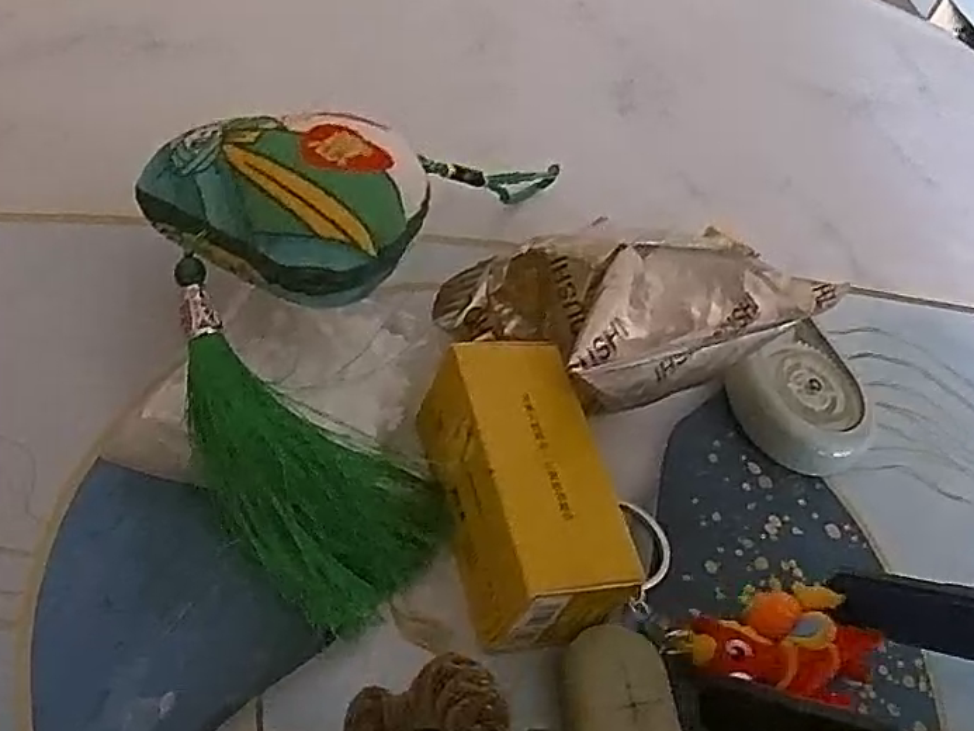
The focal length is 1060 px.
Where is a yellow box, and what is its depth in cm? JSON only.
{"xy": [524, 494], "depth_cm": 23.9}
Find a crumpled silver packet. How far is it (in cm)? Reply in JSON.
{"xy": [672, 318], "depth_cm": 26.5}
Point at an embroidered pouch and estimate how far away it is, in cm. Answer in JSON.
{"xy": [281, 208], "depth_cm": 22.6}
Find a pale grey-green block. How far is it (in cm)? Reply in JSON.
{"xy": [623, 719], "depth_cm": 23.4}
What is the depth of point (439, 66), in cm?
37.5
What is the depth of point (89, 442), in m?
0.246
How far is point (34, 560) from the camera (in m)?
0.225
